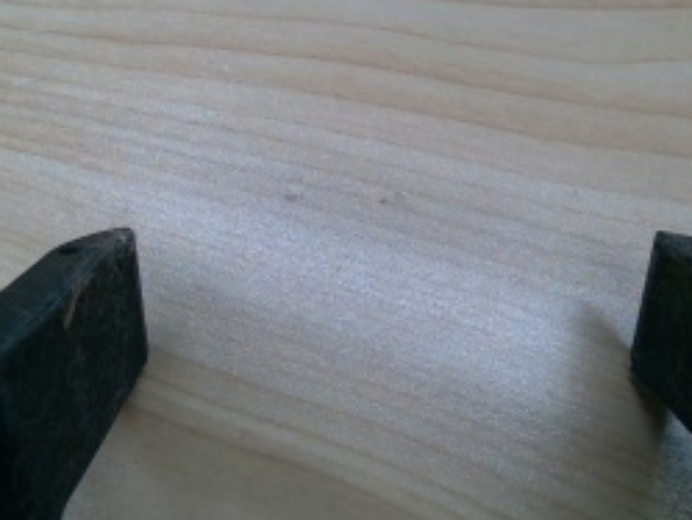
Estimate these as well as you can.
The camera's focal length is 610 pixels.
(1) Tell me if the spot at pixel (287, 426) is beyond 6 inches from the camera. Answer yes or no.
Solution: No
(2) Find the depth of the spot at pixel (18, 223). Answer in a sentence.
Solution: The spot at pixel (18, 223) appears at a camera distance of 4.4 inches.
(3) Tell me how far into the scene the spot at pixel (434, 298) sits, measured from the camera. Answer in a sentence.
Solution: The z-distance from the camera to the spot at pixel (434, 298) is 4.2 inches.
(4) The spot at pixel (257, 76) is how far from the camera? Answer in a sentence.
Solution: In camera coordinates, the spot at pixel (257, 76) has a depth of 5.0 inches.
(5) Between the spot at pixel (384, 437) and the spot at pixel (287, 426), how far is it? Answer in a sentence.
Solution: From the spot at pixel (287, 426) to the spot at pixel (384, 437) it is 0.6 inches.
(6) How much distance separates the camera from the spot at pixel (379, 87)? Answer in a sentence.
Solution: The camera's distance to the spot at pixel (379, 87) comes out to 5.0 inches.
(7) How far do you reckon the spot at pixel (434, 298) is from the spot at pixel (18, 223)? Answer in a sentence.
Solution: Going straight from the spot at pixel (434, 298) to the spot at pixel (18, 223) covers 3.1 inches.
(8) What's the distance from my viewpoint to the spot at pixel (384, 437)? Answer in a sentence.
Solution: The spot at pixel (384, 437) has a depth from the camera of 3.8 inches.
